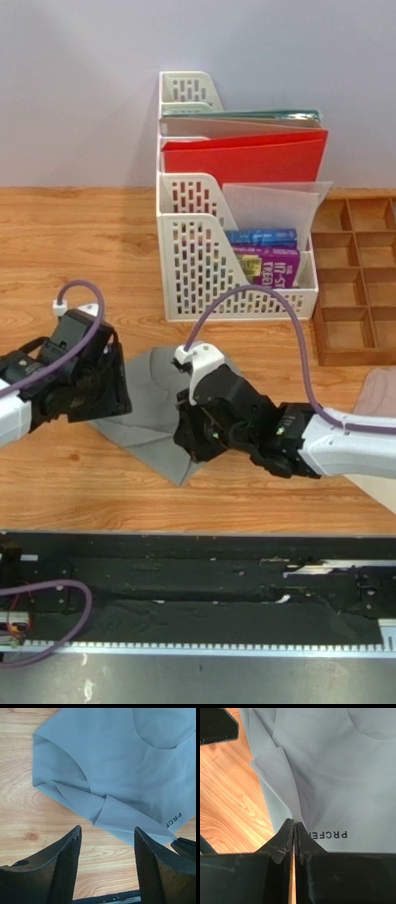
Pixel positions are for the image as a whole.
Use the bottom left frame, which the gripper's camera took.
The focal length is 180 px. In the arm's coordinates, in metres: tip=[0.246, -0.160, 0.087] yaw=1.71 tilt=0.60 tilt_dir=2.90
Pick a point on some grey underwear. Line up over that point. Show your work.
Grey underwear: at (144, 760)
Going straight down, the gripper lands at: (92, 803)
Gap right in the image ≈ 0.067 m
Gap up in the image ≈ 0.051 m
Image right, in the arm's axes = (cos(yaw), sin(yaw)) = (cos(1.71), sin(1.71)) = (-0.139, 0.990)
Image up, in the arm's axes = (-sin(yaw), cos(yaw)) = (-0.990, -0.139)
Move = gap right × image right + gap up × image up = 0.067 × (-0.139, 0.990) + 0.051 × (-0.990, -0.139) = (-0.060, 0.059) m
Target = tip + move = (0.246, -0.160) + (-0.060, 0.059) = (0.186, -0.101) m
Distance to move = √((-0.060)² + 0.059²) = 0.084 m
Lined up before the move (within 0.02 m)? 0.084 ≥ 0.02, so no
